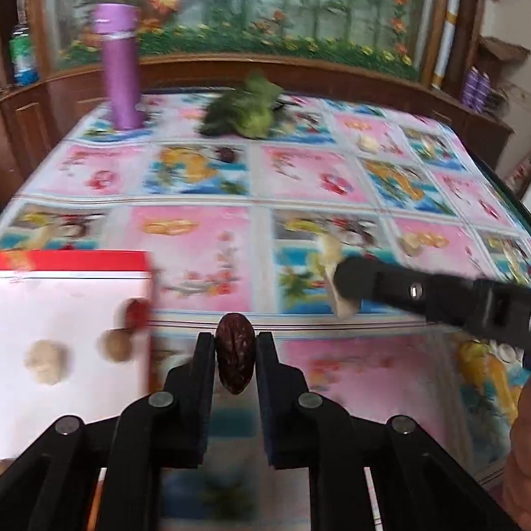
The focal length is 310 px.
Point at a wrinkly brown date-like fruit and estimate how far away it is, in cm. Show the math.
Location: (234, 331)
Endpoints: (235, 312), (235, 394)
Span in the image = 394 − 312 = 82 px
Physical span ≈ 3.3 cm
Distance from the camera = focal length × physical span / span in the image = 310 × 3.3 / 82 = 12.5 cm
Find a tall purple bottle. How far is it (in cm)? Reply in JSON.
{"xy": [115, 19], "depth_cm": 31.3}
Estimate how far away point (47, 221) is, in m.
0.290
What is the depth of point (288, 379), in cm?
8.9
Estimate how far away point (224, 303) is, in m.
0.235
